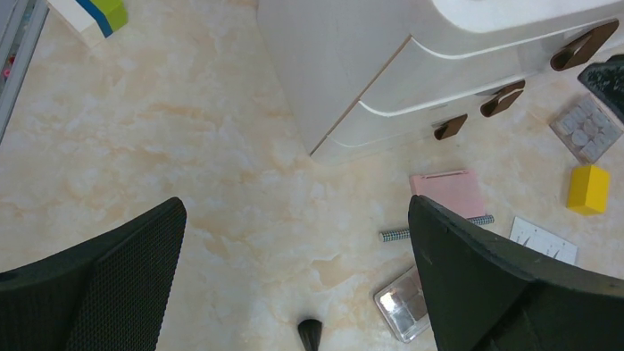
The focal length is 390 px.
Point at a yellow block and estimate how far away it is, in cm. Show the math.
Position in the image: (591, 178)
Endpoints: (585, 215), (592, 165)
Span in the image = sqrt((592 - 585)^2 + (215 - 165)^2) = 50 px
True span ≈ 5.6 cm
Distance = focal length * true span / span in the image = 390 * 5.6 / 50 = 43.7 cm
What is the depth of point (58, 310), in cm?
7.0
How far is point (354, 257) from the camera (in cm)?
38.3
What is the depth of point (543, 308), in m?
0.068
